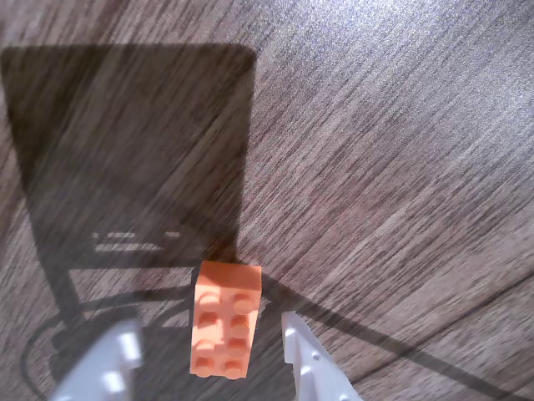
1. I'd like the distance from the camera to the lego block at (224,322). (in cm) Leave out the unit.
8.4
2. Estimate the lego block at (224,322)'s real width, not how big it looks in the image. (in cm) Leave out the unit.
1.8
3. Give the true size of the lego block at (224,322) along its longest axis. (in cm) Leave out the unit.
3.5
